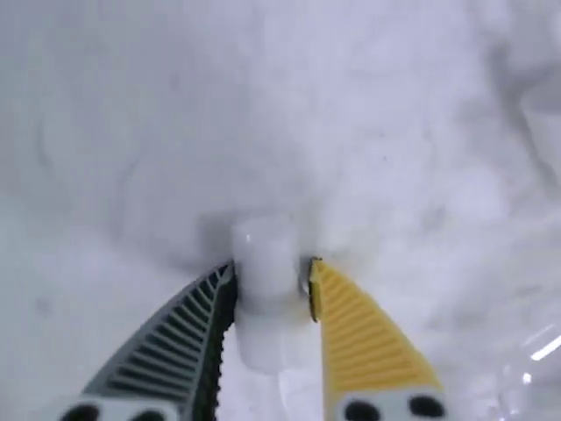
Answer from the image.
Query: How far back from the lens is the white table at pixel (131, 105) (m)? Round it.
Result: About 0.11 metres.
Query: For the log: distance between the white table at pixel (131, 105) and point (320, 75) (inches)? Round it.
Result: About 2 inches apart.
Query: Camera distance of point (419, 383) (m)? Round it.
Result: Roughly 0.08 metres.
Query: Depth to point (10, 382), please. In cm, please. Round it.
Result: About 15 centimetres from the camera.
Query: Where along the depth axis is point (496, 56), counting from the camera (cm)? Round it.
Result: 11 centimetres.
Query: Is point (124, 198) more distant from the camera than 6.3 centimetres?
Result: yes
